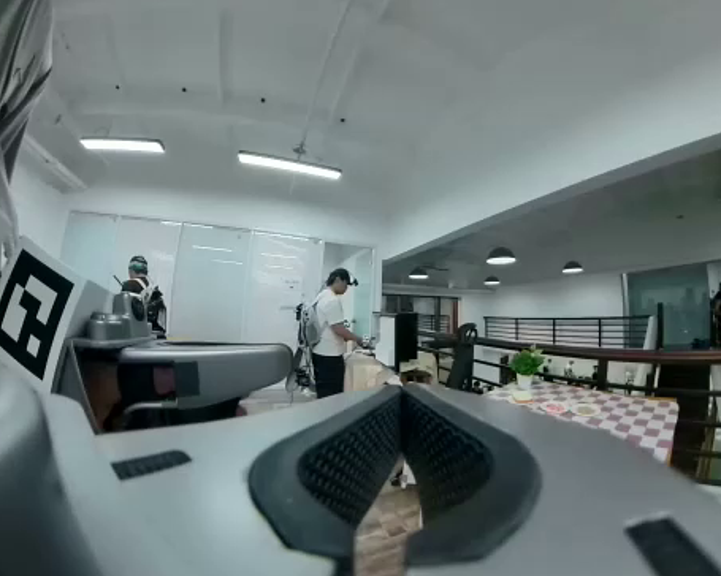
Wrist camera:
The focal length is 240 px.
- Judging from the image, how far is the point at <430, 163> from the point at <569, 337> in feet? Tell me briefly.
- Approximately 21.1 ft.
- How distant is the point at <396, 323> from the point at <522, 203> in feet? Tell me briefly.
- 4.8 ft or so.
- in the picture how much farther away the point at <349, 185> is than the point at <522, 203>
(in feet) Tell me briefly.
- 7.9 ft farther.
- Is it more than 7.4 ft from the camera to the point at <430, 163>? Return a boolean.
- true
